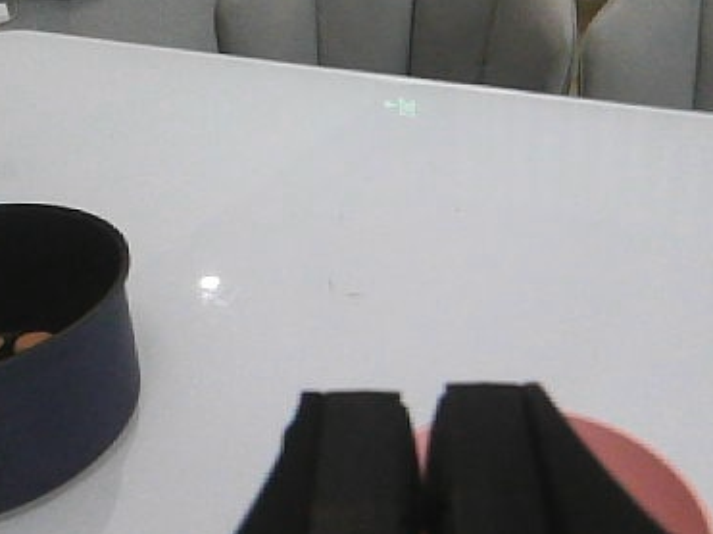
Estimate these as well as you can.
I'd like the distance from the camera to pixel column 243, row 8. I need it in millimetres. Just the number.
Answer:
1224
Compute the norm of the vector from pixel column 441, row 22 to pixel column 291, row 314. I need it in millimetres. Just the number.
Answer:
739
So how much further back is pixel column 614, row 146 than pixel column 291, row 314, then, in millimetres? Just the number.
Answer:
196
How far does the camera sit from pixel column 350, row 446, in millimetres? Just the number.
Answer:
102
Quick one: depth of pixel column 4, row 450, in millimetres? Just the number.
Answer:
440
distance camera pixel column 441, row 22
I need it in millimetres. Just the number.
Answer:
1226
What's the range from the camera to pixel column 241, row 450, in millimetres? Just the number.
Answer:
488
